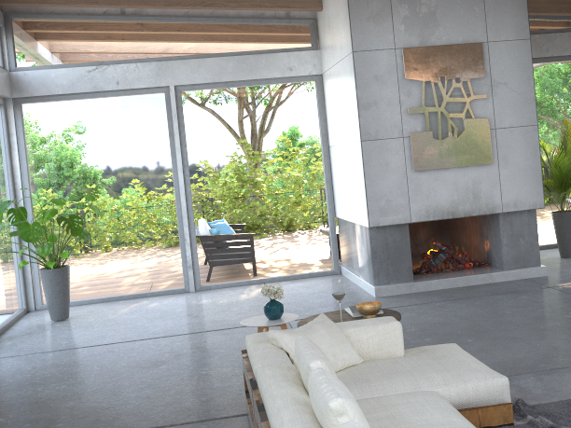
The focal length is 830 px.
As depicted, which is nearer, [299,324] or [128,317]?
[299,324]

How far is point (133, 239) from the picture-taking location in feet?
35.5

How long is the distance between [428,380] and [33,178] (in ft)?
24.3

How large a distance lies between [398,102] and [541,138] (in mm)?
3389

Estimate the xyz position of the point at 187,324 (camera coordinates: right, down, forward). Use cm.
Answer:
(-100, 113, 860)

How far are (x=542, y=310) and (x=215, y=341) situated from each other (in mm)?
2986

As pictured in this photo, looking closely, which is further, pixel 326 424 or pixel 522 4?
pixel 522 4

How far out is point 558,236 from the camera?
10.4 meters

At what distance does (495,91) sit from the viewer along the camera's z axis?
9.04m

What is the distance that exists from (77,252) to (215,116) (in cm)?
246

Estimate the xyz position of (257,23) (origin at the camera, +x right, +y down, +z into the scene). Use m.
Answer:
(-0.36, -2.50, 10.84)

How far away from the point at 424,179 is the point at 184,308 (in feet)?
10.2

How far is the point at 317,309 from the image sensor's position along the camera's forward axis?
8.69 meters

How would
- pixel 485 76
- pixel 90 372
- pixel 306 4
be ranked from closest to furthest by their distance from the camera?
pixel 90 372 < pixel 485 76 < pixel 306 4

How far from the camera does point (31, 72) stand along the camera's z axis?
34.5ft

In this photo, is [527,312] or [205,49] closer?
[527,312]

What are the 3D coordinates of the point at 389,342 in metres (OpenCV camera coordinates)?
(0.65, 0.80, 5.15)

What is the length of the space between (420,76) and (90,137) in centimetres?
436

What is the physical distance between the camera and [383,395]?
169 inches

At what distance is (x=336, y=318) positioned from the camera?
582cm

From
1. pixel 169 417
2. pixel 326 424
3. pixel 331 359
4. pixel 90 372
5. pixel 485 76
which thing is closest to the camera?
pixel 326 424

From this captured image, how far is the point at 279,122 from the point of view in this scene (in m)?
10.9

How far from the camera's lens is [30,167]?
10.6 metres
